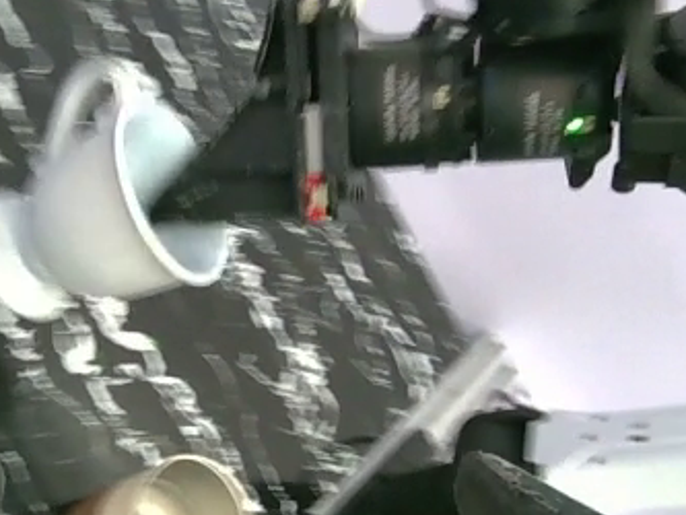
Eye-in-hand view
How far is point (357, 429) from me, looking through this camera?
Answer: 26 in
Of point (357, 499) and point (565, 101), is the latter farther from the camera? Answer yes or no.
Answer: No
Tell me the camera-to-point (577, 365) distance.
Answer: 34 in
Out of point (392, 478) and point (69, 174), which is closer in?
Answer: Point (69, 174)
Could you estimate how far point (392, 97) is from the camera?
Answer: 14 in
